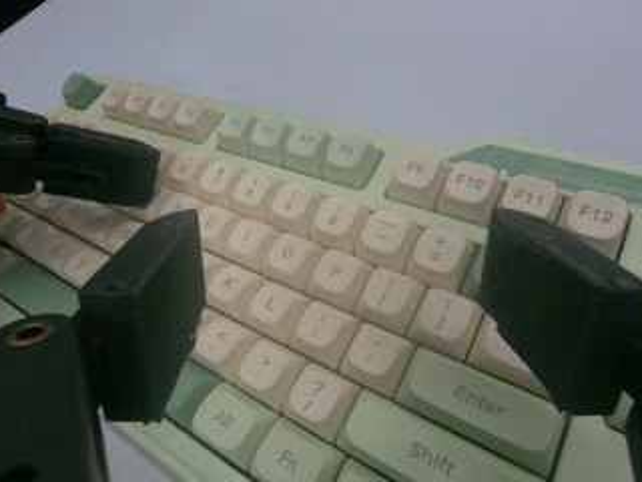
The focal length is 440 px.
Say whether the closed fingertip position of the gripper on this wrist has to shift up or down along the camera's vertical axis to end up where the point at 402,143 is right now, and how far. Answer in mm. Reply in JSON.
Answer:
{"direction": "up", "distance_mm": 45}

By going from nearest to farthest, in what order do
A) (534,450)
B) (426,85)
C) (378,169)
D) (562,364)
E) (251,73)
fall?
(562,364)
(534,450)
(378,169)
(426,85)
(251,73)

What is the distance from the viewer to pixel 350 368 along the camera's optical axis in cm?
12.7

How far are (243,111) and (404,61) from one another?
112mm

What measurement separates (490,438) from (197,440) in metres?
0.082

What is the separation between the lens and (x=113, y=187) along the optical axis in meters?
0.172

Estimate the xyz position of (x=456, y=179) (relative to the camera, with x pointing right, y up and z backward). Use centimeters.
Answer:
(4.5, 2.0, -14.6)

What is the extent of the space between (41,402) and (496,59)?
0.252m

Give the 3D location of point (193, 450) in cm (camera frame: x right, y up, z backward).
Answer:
(-3.8, -6.2, -12.8)

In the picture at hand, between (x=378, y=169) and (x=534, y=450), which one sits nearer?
(x=534, y=450)

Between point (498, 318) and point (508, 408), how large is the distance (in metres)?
0.033

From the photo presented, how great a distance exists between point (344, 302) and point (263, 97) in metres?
0.167

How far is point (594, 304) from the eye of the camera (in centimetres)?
6.7

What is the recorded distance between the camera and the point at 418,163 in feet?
0.504

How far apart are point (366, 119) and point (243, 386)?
155mm

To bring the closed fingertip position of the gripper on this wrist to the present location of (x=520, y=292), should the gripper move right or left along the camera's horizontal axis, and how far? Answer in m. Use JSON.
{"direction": "right", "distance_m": 0.032}

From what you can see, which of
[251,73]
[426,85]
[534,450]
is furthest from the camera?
[251,73]

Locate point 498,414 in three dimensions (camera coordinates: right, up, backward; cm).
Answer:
(4.5, -4.4, -11.1)

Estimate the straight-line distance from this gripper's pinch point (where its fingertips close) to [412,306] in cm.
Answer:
3.2

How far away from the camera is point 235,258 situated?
0.161 meters

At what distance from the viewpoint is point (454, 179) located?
146 millimetres

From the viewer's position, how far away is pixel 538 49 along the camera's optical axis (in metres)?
0.233

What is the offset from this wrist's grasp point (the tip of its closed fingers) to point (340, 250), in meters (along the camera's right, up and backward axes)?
(0.000, 0.003, -0.040)

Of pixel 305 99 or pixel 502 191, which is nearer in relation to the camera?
pixel 502 191

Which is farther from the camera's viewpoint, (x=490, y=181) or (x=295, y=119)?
(x=295, y=119)

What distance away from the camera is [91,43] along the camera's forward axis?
14.07 inches

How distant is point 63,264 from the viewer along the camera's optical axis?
17.7 centimetres
